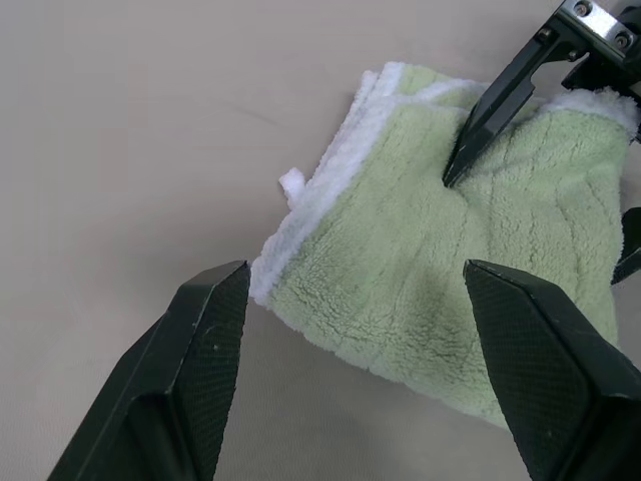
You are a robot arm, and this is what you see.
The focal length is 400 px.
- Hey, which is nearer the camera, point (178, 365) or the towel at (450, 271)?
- Point (178, 365)
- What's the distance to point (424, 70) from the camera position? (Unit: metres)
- 0.198 m
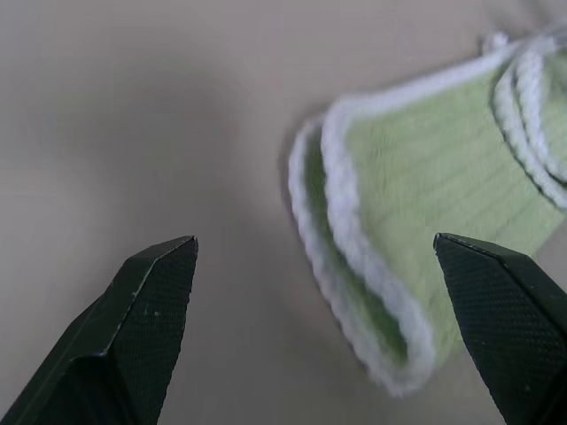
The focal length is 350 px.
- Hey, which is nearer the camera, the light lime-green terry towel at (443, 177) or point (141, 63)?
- Point (141, 63)
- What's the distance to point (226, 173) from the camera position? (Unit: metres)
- 0.121 m
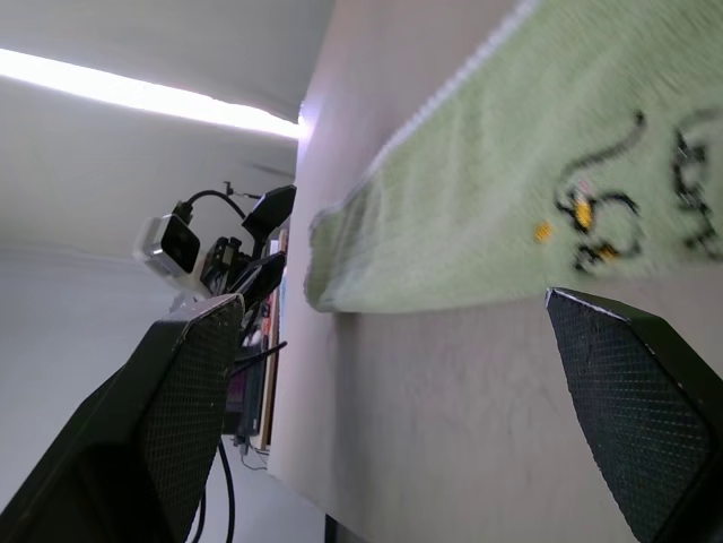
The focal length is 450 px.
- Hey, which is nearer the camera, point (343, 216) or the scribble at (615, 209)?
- The scribble at (615, 209)
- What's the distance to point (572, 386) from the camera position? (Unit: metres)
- 0.092 m
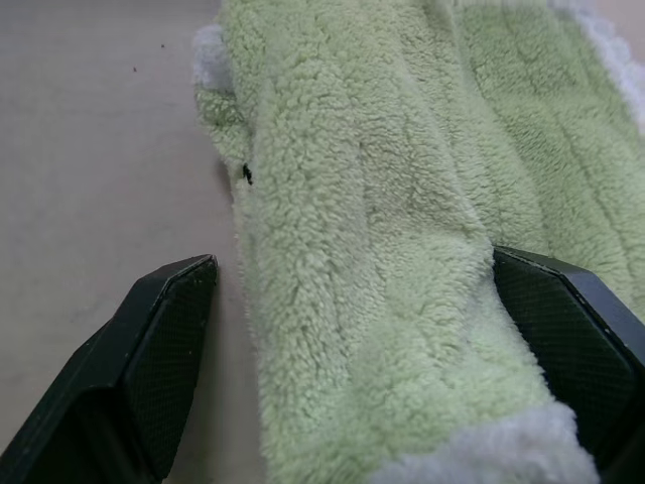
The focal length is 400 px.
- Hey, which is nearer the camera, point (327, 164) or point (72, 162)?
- Point (327, 164)
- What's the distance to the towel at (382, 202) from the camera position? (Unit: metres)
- 0.083 m
